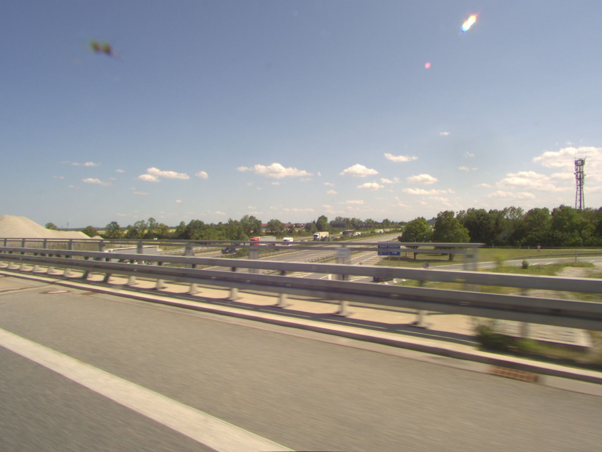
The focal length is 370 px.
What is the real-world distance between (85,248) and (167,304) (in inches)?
319

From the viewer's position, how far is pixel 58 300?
8.38 m

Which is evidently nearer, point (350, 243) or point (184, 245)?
point (350, 243)

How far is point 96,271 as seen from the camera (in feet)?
35.0

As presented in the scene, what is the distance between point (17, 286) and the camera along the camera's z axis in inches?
414

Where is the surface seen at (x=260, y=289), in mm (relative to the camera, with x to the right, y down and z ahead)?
(-764, 1144, 6931)

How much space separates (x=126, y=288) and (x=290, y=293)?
17.1ft

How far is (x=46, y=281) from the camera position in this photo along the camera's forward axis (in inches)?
452

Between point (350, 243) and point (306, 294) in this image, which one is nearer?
point (306, 294)

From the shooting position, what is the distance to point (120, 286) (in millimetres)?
9797

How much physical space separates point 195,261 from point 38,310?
123 inches

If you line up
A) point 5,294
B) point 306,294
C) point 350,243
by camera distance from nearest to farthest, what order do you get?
point 306,294
point 350,243
point 5,294

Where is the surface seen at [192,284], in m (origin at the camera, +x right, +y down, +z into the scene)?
(-2.51, 1.29, 8.53)

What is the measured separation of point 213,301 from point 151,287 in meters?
2.90

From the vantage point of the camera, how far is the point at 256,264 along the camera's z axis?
732 centimetres

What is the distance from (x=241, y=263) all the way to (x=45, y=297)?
506cm

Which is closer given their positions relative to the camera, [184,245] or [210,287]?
[210,287]

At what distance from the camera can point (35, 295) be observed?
8949 mm

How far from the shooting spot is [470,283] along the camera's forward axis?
5.02 m

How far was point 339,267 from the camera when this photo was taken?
623 cm

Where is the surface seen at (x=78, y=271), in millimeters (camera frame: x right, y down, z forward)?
(-8026, 1555, 13313)

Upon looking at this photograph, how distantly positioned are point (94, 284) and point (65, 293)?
0.99 m

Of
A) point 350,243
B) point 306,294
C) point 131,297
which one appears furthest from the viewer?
point 131,297
